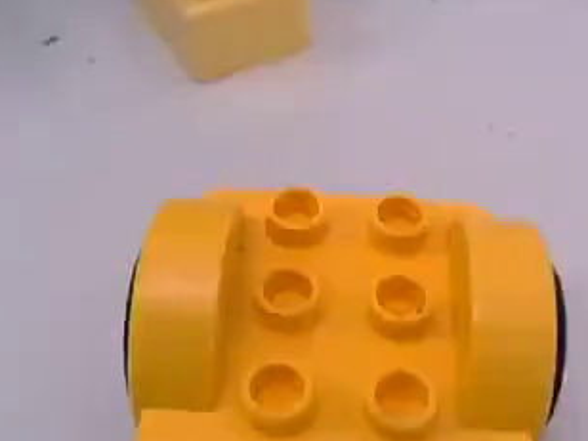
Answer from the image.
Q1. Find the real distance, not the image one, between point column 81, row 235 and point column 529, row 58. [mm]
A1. 121

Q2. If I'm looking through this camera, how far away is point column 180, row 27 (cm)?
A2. 18.8

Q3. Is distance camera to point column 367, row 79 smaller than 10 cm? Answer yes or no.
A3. no

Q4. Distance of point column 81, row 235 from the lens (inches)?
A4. 6.2

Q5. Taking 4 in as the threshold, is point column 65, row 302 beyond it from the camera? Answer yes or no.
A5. yes

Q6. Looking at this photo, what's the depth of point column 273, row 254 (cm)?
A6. 11.2

